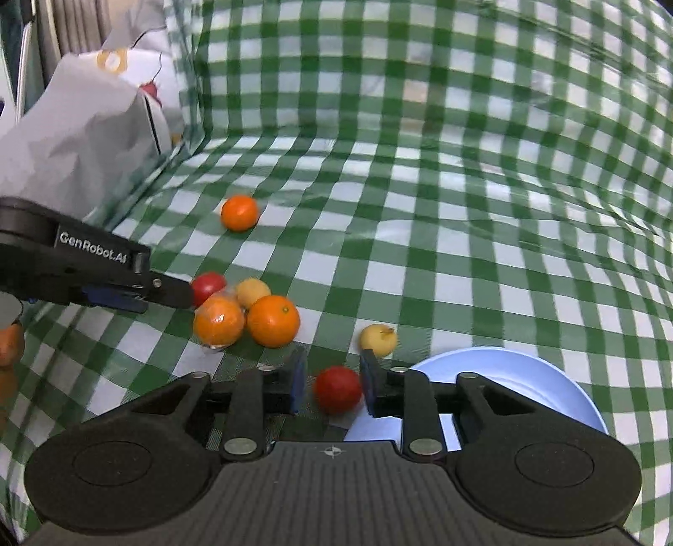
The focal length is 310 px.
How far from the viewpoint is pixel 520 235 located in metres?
0.305

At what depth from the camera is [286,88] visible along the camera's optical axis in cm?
40.8

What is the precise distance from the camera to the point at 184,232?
1.007ft

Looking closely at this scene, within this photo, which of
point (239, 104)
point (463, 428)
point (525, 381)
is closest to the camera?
point (463, 428)

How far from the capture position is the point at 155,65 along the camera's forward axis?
363 millimetres

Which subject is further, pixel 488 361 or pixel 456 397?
pixel 488 361

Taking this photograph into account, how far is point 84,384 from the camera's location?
0.191 meters

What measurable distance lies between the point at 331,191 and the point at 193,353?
0.232 metres

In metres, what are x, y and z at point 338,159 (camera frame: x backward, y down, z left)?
(-0.403, -0.163, -0.005)

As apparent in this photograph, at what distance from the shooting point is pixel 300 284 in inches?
10.78

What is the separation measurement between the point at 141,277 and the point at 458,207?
32.7cm

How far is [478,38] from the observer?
0.300m

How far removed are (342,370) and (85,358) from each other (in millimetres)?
224

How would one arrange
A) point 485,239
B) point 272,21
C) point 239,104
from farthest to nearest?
point 239,104
point 272,21
point 485,239

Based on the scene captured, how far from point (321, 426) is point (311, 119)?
418 millimetres

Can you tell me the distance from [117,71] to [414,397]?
0.619m

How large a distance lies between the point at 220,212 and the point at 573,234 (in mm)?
425

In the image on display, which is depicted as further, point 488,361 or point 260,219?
point 260,219

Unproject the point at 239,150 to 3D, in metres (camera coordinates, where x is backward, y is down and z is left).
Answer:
(-0.434, -0.197, 0.144)

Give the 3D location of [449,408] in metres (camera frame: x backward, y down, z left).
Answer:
(-0.088, 0.040, -0.036)

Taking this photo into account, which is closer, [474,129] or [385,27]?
[385,27]

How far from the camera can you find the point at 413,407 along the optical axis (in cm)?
7.4

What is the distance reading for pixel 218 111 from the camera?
442mm
